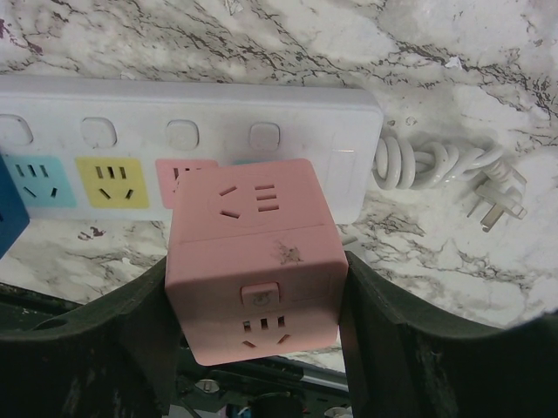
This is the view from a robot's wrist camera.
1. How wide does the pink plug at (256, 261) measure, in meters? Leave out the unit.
0.056
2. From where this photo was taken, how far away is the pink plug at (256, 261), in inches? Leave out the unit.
4.2
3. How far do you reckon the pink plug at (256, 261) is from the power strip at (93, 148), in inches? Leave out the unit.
4.9
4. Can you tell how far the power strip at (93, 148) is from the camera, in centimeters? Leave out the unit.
17.6
